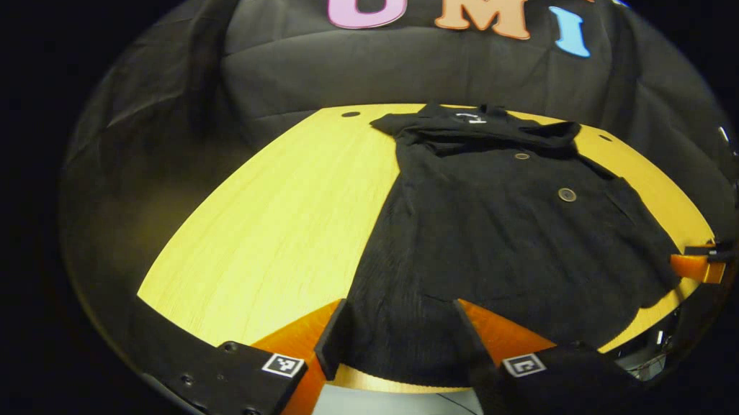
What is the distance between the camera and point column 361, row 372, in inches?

approximately 4.0 in

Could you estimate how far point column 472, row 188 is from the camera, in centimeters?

approximately 22.4 cm

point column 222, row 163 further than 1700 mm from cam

no

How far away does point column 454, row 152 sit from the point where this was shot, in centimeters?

approximately 29.2 cm

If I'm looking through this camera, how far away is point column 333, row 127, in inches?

approximately 19.1 in

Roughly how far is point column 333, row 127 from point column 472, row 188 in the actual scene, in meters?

approximately 0.371 m

